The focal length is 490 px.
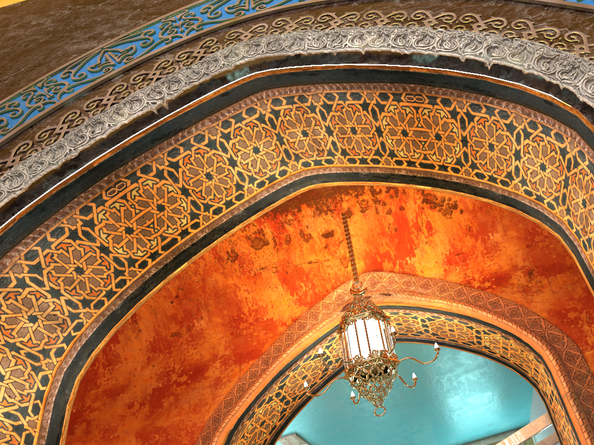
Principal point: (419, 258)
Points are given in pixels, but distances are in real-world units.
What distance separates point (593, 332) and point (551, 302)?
55 cm

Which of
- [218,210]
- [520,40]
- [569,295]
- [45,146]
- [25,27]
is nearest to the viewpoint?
[520,40]

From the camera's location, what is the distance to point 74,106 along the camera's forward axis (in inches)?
133

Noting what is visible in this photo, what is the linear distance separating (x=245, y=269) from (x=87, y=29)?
9.17ft

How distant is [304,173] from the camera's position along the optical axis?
405 centimetres

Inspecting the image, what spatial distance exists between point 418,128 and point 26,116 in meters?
2.69

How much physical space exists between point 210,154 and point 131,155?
51cm

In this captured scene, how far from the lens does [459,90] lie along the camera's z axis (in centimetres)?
304

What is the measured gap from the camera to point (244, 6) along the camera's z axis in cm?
378

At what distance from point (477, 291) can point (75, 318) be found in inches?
151

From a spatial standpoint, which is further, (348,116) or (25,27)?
(25,27)

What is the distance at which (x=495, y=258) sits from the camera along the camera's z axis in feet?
19.3

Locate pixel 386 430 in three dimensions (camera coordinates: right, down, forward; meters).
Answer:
(-0.54, 3.46, 9.91)

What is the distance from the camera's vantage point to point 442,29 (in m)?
3.04

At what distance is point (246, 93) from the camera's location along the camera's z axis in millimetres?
3347

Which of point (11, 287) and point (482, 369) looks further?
point (482, 369)

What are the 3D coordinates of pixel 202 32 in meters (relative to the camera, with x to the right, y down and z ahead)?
(-1.60, -1.66, 3.63)

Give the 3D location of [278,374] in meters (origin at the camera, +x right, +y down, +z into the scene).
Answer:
(-1.55, 1.33, 5.65)

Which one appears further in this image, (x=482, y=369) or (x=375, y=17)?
(x=482, y=369)

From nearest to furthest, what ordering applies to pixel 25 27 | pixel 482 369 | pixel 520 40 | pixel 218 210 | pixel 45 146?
pixel 520 40 < pixel 45 146 < pixel 218 210 < pixel 25 27 < pixel 482 369

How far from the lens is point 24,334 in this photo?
3068mm

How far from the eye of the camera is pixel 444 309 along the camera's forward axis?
18.7ft

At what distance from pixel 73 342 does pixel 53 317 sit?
261mm
